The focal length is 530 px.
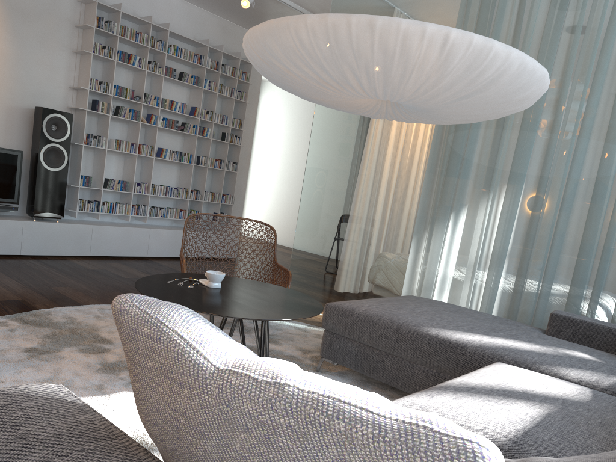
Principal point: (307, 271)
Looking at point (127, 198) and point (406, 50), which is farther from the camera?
point (127, 198)

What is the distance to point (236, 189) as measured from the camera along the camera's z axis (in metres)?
6.90

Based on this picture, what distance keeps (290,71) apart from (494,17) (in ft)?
6.07

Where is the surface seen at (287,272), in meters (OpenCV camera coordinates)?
(-0.14, 0.01, 3.56)

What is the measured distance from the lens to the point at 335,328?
2.87 metres

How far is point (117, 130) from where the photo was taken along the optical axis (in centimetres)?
552

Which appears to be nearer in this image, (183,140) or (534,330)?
(534,330)

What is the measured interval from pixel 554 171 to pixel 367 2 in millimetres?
1993

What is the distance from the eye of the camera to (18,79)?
4.73 meters

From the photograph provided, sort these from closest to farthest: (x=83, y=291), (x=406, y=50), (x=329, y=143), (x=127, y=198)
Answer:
1. (x=406, y=50)
2. (x=83, y=291)
3. (x=329, y=143)
4. (x=127, y=198)

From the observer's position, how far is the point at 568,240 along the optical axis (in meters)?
3.19

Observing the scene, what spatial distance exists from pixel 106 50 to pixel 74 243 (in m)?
1.86

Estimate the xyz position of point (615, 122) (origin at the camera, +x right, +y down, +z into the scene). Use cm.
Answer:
(175, -85, 303)

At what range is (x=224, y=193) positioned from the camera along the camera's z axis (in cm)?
671

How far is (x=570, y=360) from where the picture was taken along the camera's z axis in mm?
2348

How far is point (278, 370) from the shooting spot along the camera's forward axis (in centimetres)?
48

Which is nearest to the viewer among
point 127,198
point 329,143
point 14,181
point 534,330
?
point 534,330

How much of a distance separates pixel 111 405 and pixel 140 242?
3686mm

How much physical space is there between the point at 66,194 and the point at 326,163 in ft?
8.83

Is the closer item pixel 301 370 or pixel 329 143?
pixel 301 370

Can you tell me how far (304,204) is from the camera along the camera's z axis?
178 inches

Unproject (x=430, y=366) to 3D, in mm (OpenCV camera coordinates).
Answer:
(581, 451, 2524)

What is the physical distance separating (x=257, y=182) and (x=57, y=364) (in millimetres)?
7399
